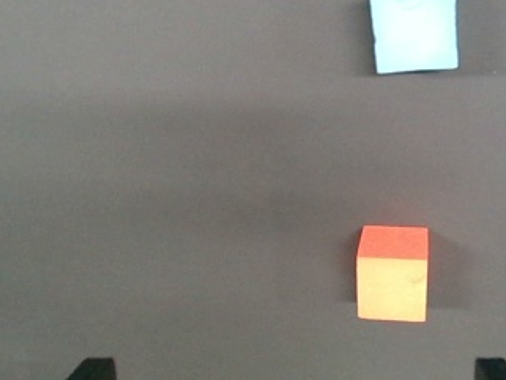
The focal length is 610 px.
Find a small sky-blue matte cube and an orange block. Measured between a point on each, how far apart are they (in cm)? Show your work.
Small sky-blue matte cube: at (412, 16), depth ≈ 44.7 cm
Orange block: at (391, 264), depth ≈ 52.2 cm
Offset across the image ≈ 19.4 cm
Depth offset = 52.2 − 44.7 = 7.5 cm
Total distance = √(offset across the image² + depth offset²) = √(19.4² + 7.5²) = 20.8 cm
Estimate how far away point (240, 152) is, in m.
0.567
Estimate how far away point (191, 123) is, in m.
0.565
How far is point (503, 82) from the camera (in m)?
0.509
